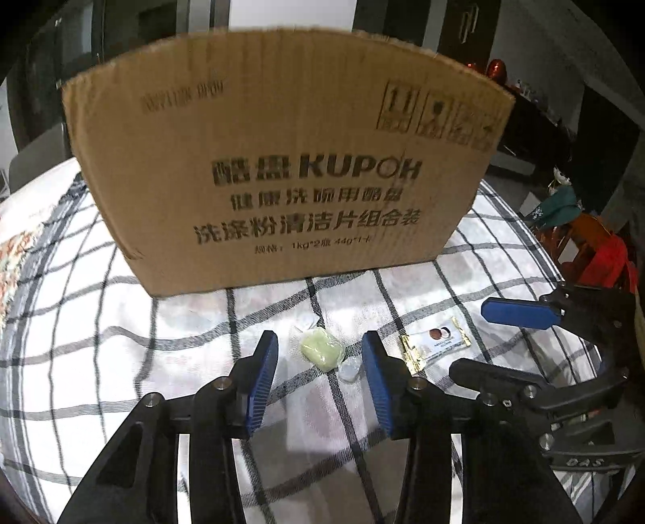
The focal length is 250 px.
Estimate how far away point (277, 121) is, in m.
0.08
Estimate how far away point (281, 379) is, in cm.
13.2
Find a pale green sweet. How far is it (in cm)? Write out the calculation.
Position in the image: (323, 350)
Opposite edges: (311, 361), (332, 336)
Size in pixels = √((332 - 311)² + (361 - 336)²) = 33 px
Physical size ≈ 1.9 cm
Distance = focal length × physical size / size in pixels = 250 × 1.9 / 33 = 14.4 cm
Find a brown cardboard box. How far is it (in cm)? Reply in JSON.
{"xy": [236, 159], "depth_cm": 9.0}
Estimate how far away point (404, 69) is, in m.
0.07
